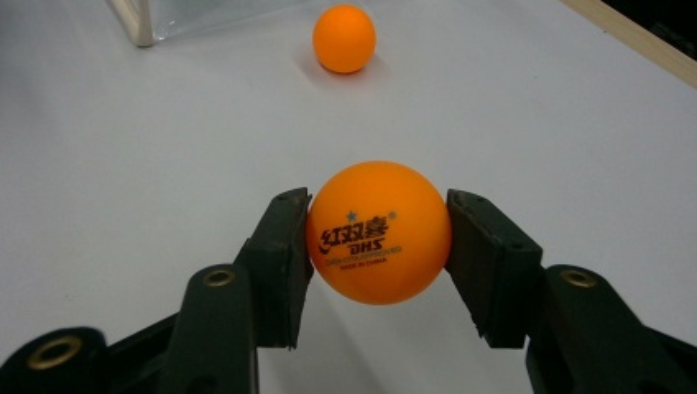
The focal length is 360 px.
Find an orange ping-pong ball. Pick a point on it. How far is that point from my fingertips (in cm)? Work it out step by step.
Where the fingertips would meet: pixel (376, 217), depth ~ 11.2 cm
Orange ping-pong ball: pixel (378, 219), depth ~ 7.0 cm
Forward = object depth - fingertip depth = 7.0 - 11.2 = -4.2 cm
Right of the fingertips ~ -0.3 cm
Down from the fingertips ~ -0.2 cm
Distance = sqrt(forward**2 + right**2 + down**2) = sqrt((-4.2)**2 + (-0.3)**2 + (-0.2)**2) = 4.2 cm
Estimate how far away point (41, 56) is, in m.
0.21
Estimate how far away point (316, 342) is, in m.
0.15
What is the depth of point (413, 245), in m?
0.07
